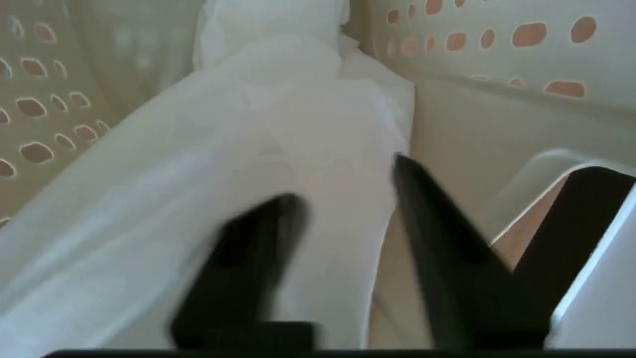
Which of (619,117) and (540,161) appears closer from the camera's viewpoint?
(619,117)

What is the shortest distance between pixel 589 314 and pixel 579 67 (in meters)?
0.452

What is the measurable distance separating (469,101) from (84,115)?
1.134 ft

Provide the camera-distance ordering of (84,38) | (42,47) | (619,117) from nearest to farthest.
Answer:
1. (619,117)
2. (42,47)
3. (84,38)

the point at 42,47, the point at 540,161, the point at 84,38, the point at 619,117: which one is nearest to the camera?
the point at 619,117

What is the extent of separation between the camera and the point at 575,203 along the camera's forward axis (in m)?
0.539

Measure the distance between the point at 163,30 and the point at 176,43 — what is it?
0.018 m

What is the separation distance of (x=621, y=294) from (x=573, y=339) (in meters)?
0.097

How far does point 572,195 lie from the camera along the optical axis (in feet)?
1.794

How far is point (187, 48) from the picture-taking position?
361 mm

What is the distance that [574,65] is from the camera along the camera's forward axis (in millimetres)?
213

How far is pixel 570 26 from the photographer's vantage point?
215mm

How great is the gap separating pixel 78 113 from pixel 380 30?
303 millimetres

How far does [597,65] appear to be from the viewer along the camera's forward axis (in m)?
0.202

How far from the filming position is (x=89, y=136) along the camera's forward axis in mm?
278

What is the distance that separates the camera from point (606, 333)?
0.458m

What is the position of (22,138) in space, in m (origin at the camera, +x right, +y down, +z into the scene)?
(-0.194, -0.028, 0.211)

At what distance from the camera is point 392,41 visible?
0.355 metres

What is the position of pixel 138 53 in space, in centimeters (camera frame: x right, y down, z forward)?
(-19.5, -14.0, 35.2)

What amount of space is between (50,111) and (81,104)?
1.86 inches

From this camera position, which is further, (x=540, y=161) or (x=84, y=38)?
(x=84, y=38)

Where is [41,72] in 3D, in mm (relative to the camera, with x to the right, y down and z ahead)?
(-221, -87, 256)

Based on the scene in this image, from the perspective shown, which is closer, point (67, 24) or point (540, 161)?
point (540, 161)
